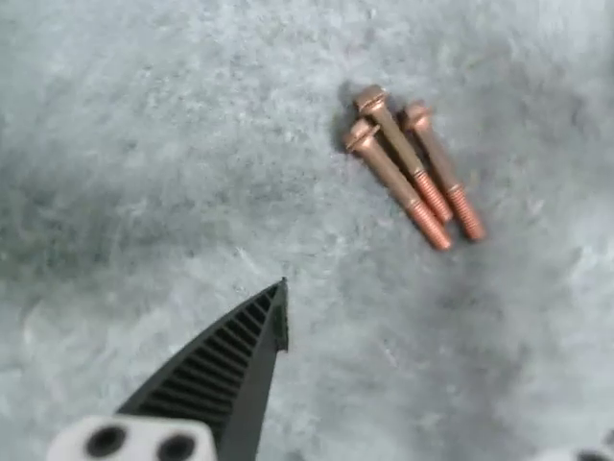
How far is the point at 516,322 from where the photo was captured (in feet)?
0.717

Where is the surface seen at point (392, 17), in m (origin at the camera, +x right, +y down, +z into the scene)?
(0.047, -0.117, 0.240)

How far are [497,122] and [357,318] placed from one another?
0.452 feet

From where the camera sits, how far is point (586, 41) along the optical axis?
0.277 m

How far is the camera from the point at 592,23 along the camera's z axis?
0.283 m

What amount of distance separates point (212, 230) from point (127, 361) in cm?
6.2

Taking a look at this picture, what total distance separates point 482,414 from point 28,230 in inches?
8.35

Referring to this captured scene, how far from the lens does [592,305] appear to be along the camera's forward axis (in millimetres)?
233

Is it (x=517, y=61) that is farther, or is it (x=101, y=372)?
(x=517, y=61)

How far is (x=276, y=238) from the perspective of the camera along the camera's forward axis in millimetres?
195

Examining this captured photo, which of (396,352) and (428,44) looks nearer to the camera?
(396,352)

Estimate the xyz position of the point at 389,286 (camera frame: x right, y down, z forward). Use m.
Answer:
(0.039, 0.027, 0.205)

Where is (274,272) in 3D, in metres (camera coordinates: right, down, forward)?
(-0.014, 0.019, 0.192)

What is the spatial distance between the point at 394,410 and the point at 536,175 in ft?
0.491

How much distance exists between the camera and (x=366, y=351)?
7.69 inches

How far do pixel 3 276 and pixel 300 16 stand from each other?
7.06 inches

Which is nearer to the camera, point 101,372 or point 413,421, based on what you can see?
point 101,372

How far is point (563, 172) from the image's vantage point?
0.811 ft

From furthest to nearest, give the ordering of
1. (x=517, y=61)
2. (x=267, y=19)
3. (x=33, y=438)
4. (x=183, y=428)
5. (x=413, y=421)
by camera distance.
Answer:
(x=517, y=61)
(x=267, y=19)
(x=413, y=421)
(x=33, y=438)
(x=183, y=428)

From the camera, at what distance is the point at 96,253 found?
0.174 metres

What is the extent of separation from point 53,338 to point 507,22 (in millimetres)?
291

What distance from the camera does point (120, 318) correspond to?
0.564ft

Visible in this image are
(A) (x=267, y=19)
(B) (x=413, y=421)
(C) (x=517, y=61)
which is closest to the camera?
(B) (x=413, y=421)
